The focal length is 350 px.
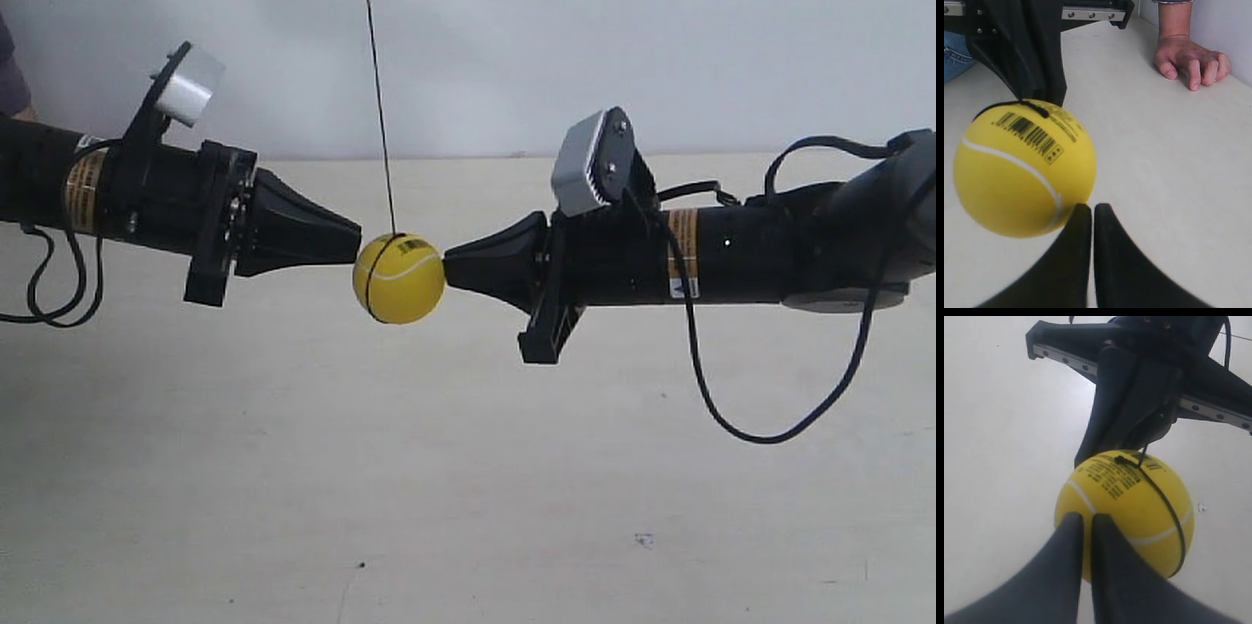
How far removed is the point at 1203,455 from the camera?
0.446 meters

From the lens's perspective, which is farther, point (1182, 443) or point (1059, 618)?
point (1182, 443)

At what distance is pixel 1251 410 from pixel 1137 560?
125 mm

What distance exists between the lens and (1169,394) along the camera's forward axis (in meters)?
0.175

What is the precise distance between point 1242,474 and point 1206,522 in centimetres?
10.1

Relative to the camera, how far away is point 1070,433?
431mm

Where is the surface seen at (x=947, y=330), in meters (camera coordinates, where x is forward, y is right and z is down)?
(0.571, -0.245, -0.226)

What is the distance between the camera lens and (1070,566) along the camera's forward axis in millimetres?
80

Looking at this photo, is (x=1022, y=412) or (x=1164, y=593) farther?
(x=1022, y=412)

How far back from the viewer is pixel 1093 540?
0.319 feet

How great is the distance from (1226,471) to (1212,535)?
105 millimetres

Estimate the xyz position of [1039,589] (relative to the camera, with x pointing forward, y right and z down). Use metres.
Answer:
(0.070, -0.011, 0.023)

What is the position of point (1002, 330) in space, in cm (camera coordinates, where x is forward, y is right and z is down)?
(60.0, -16.4, -23.8)

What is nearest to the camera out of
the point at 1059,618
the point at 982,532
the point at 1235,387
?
the point at 1059,618

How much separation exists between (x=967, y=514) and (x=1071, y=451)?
13.6 cm

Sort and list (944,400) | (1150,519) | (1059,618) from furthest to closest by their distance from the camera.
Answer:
(944,400), (1150,519), (1059,618)

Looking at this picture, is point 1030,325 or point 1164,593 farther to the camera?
point 1030,325

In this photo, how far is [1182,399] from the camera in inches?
7.40

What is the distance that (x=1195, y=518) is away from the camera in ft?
1.210

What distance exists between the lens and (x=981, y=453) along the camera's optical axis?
1.253 ft

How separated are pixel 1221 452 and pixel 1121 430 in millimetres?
312

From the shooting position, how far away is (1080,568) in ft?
0.307
